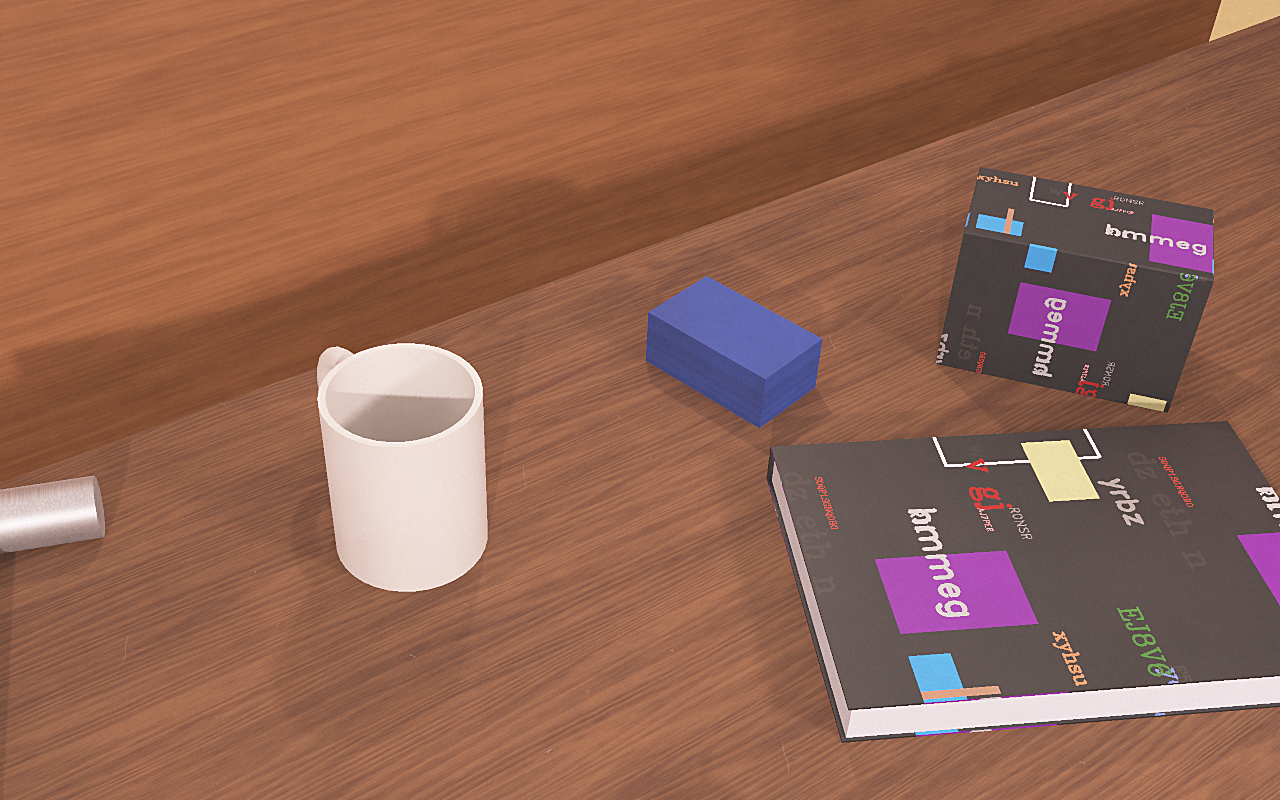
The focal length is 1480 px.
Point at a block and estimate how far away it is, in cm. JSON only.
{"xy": [733, 350], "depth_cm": 71.4}
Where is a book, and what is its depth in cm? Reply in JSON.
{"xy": [1034, 576], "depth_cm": 61.9}
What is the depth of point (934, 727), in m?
0.58
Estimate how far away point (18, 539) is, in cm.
62.1
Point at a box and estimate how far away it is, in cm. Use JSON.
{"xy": [1078, 288], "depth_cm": 71.0}
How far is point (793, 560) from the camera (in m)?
0.65
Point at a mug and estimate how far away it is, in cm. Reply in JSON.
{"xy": [408, 487], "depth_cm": 58.8}
